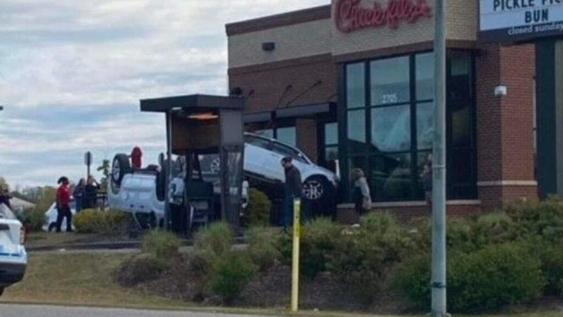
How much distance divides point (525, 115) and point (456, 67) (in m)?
2.13

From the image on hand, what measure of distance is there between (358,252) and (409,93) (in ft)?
41.6

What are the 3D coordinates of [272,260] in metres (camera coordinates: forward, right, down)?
(27.08, -0.17, 1.88)

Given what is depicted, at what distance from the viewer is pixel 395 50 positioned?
38.0m

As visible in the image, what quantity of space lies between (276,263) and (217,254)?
3.67 feet

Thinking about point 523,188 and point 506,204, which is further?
point 523,188

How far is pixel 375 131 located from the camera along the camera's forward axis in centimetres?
3872

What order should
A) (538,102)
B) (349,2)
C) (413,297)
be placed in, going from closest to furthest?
1. (413,297)
2. (538,102)
3. (349,2)

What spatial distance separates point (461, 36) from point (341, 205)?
565cm

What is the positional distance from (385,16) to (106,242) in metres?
9.53

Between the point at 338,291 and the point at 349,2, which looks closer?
the point at 338,291

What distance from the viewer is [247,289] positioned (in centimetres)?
2647

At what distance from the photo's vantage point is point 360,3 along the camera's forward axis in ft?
127

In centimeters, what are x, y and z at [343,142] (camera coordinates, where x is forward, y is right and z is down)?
(3934, 168, -42)

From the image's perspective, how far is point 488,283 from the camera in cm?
2325

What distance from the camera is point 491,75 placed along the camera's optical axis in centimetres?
3684

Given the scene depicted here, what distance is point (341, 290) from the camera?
2600 centimetres

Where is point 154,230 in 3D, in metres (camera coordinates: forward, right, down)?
(30.19, -2.62, 1.49)

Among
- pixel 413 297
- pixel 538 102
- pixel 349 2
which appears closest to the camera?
pixel 413 297

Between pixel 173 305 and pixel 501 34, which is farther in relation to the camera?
pixel 501 34

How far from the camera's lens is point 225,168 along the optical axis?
32.9 m

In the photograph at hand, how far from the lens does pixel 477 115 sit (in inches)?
1462

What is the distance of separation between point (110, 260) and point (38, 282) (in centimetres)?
162
